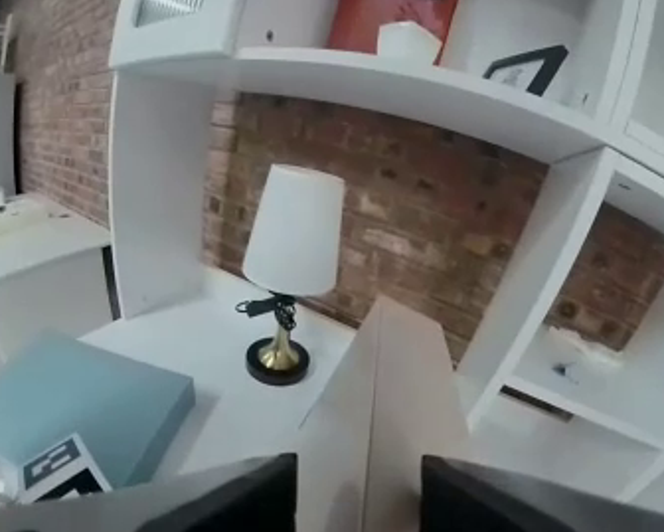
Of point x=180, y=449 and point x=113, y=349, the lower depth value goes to point x=180, y=449.
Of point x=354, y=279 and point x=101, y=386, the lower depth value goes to point x=101, y=386.
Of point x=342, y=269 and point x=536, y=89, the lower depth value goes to point x=536, y=89.
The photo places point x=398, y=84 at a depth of 29 centimeters.
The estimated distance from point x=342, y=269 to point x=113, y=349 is 52 centimeters.
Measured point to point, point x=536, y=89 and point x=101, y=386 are 70 centimeters apart.
